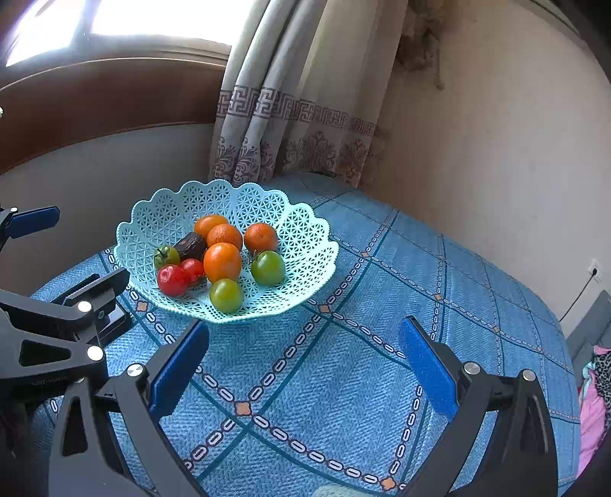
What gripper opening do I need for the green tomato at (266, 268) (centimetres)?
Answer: 3.4 centimetres, roughly.
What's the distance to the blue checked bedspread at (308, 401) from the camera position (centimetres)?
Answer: Roughly 15.4 centimetres from the viewpoint.
